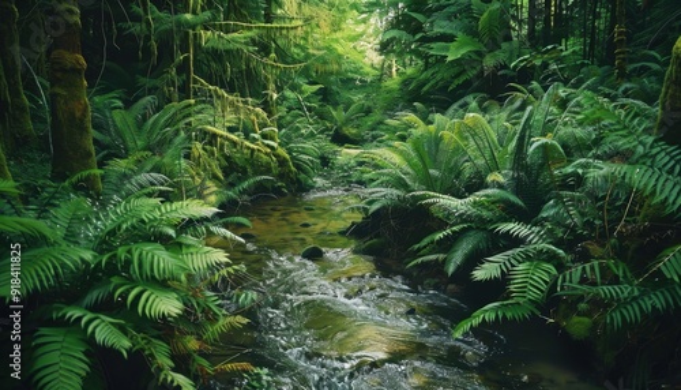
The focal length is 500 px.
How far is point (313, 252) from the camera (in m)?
5.867
